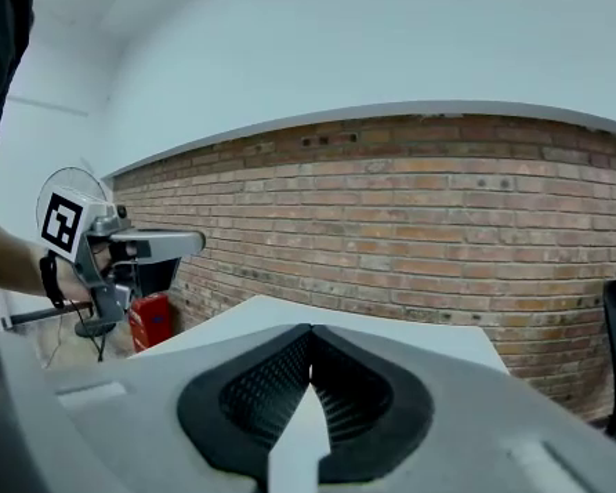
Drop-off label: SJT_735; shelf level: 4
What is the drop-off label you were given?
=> SJT_735
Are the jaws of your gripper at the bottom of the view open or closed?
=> closed at the tips
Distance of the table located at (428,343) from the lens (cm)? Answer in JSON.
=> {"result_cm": 53.3}
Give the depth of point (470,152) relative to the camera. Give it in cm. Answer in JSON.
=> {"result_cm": 54.0}
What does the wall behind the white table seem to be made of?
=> It seems to be made of reddish-brown bricks.
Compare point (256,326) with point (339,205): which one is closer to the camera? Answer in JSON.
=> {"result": "point (256,326)"}
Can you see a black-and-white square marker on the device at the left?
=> Yes, there is a black-and-white square marker on it.
